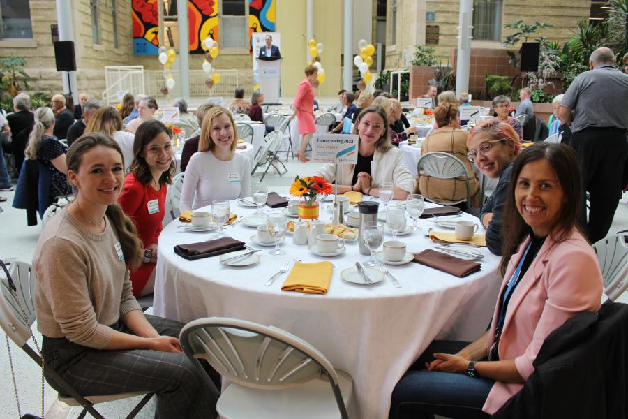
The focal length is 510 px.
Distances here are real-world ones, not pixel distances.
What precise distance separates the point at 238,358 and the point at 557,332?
34.4 inches

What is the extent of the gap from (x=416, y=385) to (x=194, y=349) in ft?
2.39

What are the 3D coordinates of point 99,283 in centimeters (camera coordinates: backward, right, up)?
(-175, -74, -26)

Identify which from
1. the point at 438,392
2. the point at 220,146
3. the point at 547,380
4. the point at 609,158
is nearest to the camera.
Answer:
the point at 547,380

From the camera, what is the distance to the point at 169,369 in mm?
1731

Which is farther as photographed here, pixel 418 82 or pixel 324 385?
pixel 418 82

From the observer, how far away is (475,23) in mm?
19281

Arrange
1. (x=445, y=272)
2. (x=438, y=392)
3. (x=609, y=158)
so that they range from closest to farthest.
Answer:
(x=438, y=392)
(x=445, y=272)
(x=609, y=158)

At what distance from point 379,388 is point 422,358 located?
22 cm

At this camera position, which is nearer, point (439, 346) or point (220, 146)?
point (439, 346)

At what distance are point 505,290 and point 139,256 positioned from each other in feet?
4.57

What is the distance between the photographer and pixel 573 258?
4.74 feet

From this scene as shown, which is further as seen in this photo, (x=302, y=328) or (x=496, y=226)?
(x=496, y=226)

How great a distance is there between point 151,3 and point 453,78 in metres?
13.9

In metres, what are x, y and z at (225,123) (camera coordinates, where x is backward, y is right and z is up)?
(-3.41, -0.59, 0.58)

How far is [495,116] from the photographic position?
8.81 m

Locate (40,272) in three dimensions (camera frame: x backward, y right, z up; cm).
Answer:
(-163, -88, -20)

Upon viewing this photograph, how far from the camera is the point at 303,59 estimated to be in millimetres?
20875

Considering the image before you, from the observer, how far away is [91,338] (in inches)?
66.5

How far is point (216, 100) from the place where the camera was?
9.16m

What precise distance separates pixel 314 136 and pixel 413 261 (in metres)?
0.93

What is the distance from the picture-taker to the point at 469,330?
1.97m

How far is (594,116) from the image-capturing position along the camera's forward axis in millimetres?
4461
